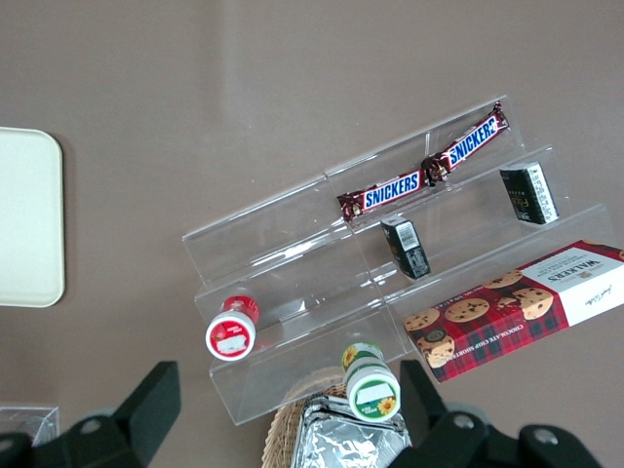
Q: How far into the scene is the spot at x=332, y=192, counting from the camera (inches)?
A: 22.8 in.
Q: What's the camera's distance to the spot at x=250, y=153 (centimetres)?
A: 56.9 cm.
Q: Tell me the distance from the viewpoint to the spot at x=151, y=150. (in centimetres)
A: 56.3 cm.
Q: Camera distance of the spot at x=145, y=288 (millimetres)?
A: 586 mm.
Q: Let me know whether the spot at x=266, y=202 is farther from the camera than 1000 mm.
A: No.
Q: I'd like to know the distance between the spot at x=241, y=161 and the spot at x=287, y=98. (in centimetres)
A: 11.3 cm.
